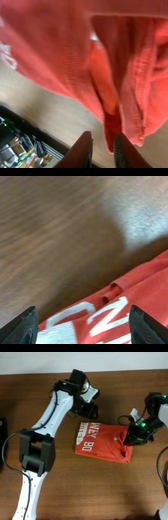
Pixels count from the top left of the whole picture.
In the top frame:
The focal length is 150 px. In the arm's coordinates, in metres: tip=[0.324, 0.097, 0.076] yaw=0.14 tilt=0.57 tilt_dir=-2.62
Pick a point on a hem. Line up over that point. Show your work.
Hem: at (142, 84)
Going straight down, the gripper lands at: (140, 83)
Gap right in the picture ~ 0.002 m
Gap up in the picture ~ 0.000 m
Picture right, in the arm's axes = (cos(yaw), sin(yaw)) = (cos(0.14), sin(0.14)) = (0.990, 0.140)
Picture up, in the arm's axes = (-sin(yaw), cos(yaw)) = (-0.140, 0.990)
Move = gap right * picture right + gap up * picture up = 0.002 * (0.990, 0.140) + 0.000 * (-0.140, 0.990) = (0.002, 0.000) m
Goal = tip + move = (0.324, 0.097) + (0.002, 0.000) = (0.326, 0.097) m
Distance to move = sqrt(0.002**2 + 0.000**2) = 0.002 m
Lined up before the move (within 0.02 m)? 0.002 < 0.02, so yes
